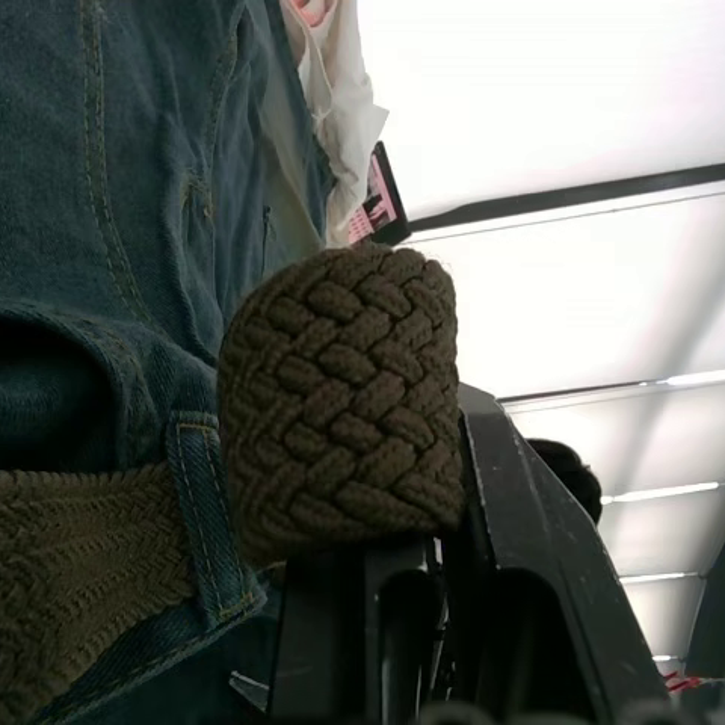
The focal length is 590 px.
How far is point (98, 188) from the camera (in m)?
0.178
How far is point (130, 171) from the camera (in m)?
0.196
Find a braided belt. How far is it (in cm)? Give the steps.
Position in the image: (343, 393)
Endpoints: (331, 250), (348, 542)
Size in the image = sqrt((348 - 331)^2 + (542 - 250)^2) = 292 px
Real size ≈ 3.4 cm
Distance from the camera = focal length * real size / size in the image = 590 * 3.4 / 292 = 6.9 cm
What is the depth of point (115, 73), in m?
0.196
